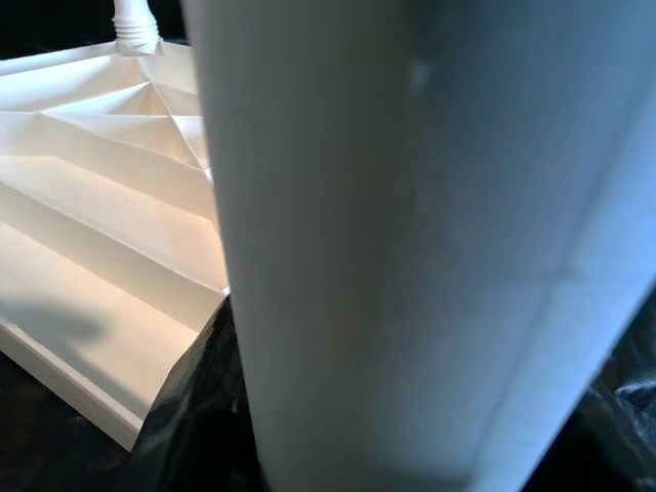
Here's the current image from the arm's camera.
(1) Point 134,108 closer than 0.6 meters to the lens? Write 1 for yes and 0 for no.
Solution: 1
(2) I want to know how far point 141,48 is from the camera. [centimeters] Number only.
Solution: 41.3
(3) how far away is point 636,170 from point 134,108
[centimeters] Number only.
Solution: 32.5
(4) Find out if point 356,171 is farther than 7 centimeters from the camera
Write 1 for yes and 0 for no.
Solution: 0
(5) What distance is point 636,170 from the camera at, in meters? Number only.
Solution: 0.043
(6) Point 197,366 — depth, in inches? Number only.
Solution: 2.4
